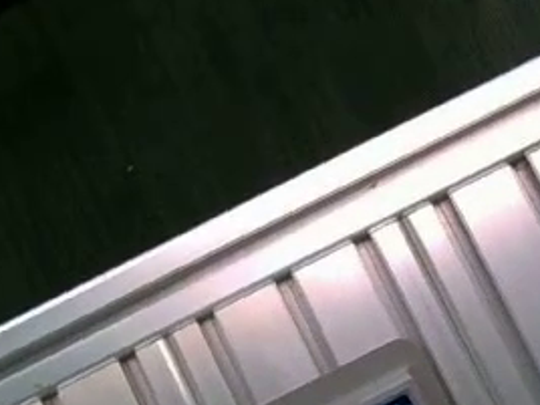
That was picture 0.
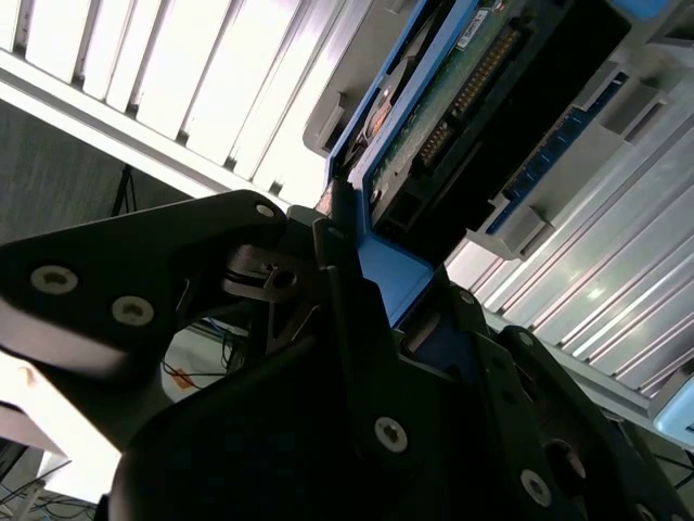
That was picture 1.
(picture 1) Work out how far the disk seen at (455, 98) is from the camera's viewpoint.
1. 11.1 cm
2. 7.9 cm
1
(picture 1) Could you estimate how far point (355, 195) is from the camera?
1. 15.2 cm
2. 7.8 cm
1
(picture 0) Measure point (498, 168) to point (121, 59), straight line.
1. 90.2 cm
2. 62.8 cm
1
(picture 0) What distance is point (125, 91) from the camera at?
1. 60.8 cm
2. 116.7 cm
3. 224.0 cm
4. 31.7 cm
2
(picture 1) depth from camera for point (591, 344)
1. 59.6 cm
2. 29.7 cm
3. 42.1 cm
3
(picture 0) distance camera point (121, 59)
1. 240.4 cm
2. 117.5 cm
2
